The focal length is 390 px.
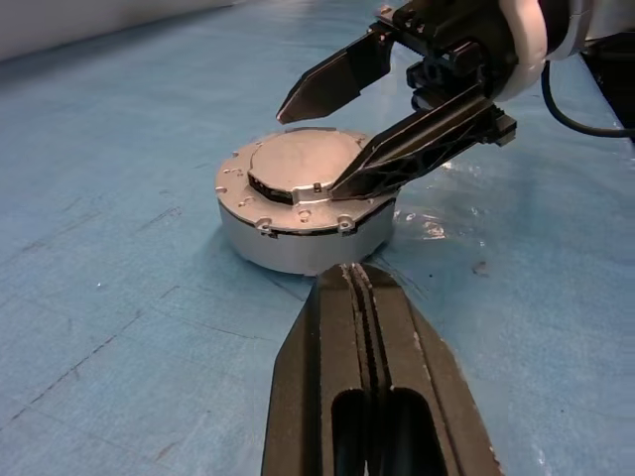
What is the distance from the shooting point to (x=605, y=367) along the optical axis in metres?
0.153

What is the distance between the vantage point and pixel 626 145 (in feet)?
1.011

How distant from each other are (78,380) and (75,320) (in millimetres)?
34

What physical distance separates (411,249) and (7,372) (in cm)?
18.8

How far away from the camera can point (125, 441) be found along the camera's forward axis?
0.131 m

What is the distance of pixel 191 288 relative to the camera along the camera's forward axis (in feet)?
0.620

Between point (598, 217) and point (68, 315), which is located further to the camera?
point (598, 217)

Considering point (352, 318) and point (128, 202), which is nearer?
point (352, 318)

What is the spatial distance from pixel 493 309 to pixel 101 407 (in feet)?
0.543

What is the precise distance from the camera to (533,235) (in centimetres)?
22.1

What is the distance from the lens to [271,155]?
20.1cm

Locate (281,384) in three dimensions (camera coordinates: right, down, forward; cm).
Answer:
(-0.6, 2.4, 6.4)

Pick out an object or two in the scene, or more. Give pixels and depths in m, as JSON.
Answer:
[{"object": "motor housing", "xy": [287, 244], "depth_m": 0.177}, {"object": "lid", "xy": [298, 164], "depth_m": 0.192}]

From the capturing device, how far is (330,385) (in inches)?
2.40

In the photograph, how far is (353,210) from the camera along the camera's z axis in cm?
17.7

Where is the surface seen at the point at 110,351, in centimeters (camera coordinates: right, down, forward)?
(-8.5, 4.6, 16.0)

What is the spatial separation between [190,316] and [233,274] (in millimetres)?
32
